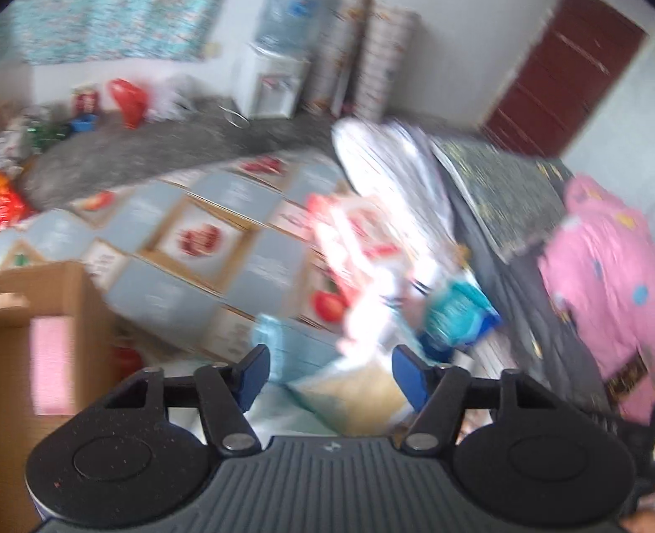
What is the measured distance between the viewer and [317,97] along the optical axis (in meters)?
1.54

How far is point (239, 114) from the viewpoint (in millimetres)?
1410

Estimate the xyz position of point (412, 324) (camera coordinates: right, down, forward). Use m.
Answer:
(0.086, 0.057, 0.300)

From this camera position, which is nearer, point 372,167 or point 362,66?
point 372,167

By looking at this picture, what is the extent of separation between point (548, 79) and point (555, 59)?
21.8 cm

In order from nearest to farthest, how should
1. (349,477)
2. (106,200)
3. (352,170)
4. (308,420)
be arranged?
1. (349,477)
2. (308,420)
3. (106,200)
4. (352,170)

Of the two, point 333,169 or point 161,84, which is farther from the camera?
point 161,84

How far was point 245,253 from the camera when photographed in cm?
40.0

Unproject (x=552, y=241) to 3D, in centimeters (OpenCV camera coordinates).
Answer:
(51.3, -6.3, 57.5)

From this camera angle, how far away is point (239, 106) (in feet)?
4.70

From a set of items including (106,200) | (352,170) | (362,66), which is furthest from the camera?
(362,66)

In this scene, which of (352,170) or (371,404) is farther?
(352,170)

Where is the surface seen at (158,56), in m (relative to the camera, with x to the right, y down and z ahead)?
(-0.809, -1.015, 1.072)

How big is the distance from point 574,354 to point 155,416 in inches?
26.71

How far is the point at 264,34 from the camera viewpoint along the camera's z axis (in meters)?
1.10

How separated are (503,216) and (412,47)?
166.5 centimetres

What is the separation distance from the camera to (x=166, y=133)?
1.18 metres

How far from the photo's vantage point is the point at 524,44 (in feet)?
5.58

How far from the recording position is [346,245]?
39.5cm

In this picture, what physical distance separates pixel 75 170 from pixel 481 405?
1.45 meters

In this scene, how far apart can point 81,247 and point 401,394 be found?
1.416 feet

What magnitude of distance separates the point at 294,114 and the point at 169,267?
4.788ft

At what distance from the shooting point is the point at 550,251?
553 mm
